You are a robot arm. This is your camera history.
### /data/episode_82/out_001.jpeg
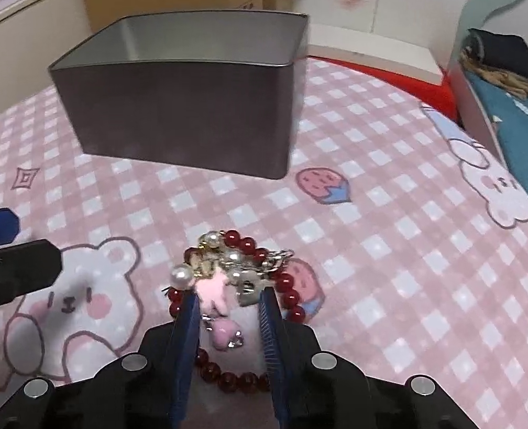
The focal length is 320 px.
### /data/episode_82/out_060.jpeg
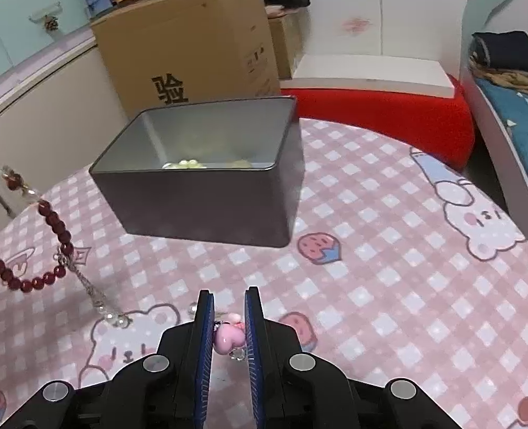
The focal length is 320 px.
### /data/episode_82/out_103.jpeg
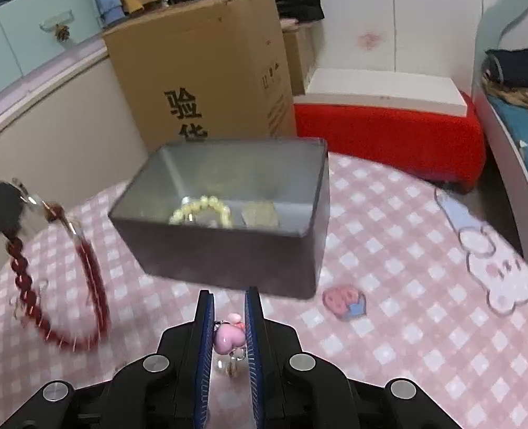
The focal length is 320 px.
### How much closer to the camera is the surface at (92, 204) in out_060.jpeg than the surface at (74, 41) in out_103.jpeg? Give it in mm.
502 mm.

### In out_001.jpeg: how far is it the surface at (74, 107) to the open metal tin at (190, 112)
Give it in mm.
80 mm.

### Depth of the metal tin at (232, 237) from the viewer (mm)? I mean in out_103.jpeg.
188 mm.

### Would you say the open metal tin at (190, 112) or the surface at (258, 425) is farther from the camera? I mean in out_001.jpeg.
The open metal tin at (190, 112).

